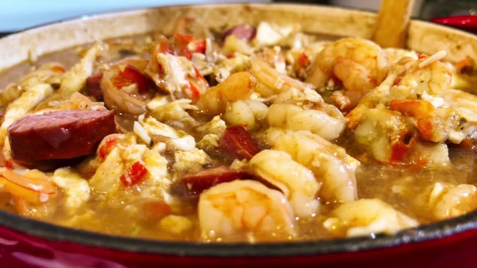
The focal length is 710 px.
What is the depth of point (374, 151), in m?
0.26
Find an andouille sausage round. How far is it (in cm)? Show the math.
Location: (60, 134)
Edges: (10, 143), (115, 123)
Apparent size = sqrt((115 - 10)^2 + (143 - 123)^2) = 107 px
Real size: about 3.6 cm
Distance = focal length * real size / apparent size = 710 * 3.6 / 107 = 23.9 cm
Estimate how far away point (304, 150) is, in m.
0.22
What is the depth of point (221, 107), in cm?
28.7
